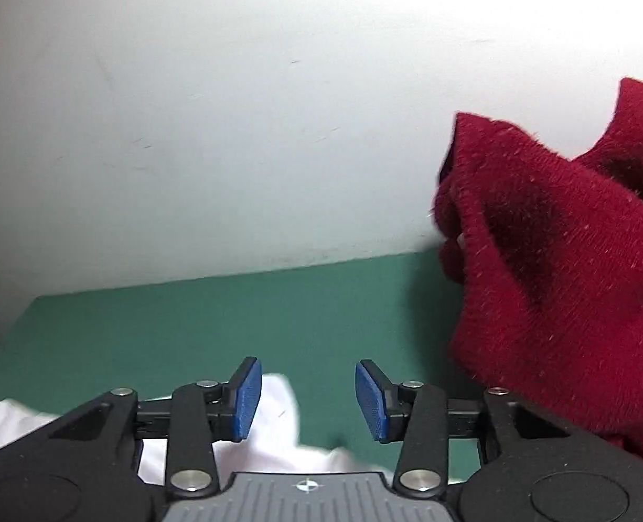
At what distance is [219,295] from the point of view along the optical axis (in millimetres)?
322

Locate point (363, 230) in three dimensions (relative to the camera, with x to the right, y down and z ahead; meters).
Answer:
(0.035, -0.026, 0.320)

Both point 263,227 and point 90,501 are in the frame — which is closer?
point 90,501

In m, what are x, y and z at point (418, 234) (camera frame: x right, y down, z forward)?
(0.082, -0.023, 0.315)

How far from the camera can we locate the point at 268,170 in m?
0.297

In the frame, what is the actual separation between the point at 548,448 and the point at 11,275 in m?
0.601

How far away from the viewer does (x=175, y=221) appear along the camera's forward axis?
0.336 metres

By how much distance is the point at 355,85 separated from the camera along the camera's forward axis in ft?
0.819

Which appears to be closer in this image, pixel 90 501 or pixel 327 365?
pixel 90 501

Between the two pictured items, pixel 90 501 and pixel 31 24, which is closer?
pixel 90 501

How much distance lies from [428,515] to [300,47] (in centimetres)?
26.8

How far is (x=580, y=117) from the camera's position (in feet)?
0.764

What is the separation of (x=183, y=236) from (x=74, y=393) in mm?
176

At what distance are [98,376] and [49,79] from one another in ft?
0.881

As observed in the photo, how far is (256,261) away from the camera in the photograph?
35.3cm

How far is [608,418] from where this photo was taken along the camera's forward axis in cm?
11.0

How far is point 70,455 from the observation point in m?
0.051
